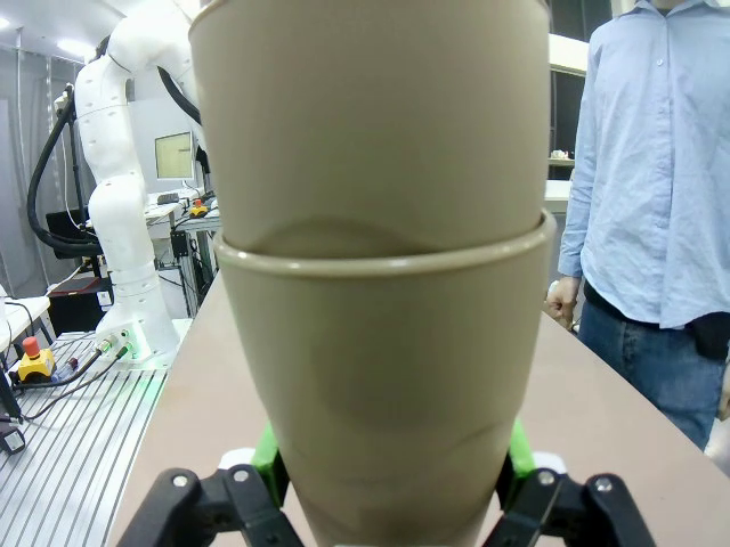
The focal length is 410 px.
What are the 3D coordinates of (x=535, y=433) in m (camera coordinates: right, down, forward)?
(0.184, 0.160, 0.399)

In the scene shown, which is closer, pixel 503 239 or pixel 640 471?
pixel 503 239

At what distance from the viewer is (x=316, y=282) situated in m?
0.06

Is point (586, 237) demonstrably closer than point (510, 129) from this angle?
No

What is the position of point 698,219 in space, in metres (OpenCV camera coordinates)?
(0.468, -0.093, 0.436)

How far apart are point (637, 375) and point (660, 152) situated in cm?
36.3

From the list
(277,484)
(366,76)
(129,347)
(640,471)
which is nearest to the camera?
(366,76)

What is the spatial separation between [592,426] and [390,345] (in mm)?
441

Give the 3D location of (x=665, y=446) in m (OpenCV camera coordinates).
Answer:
(0.330, 0.177, 0.341)

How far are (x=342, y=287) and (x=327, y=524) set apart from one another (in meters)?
0.07

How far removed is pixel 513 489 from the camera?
97 millimetres

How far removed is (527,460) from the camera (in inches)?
3.92

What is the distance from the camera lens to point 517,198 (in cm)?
6.3

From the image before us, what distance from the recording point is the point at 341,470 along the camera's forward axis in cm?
8.1

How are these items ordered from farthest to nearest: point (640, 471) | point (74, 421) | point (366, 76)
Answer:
point (74, 421) → point (640, 471) → point (366, 76)

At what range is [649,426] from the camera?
37.5 cm

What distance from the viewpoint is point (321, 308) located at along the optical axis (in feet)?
0.21

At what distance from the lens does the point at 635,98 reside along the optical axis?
0.48 meters

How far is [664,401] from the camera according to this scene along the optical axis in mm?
523

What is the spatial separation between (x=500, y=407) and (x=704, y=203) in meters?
0.58

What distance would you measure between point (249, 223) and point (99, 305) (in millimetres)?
2351

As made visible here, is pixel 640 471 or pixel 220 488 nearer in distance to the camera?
pixel 220 488

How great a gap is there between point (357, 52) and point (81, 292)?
7.933 ft
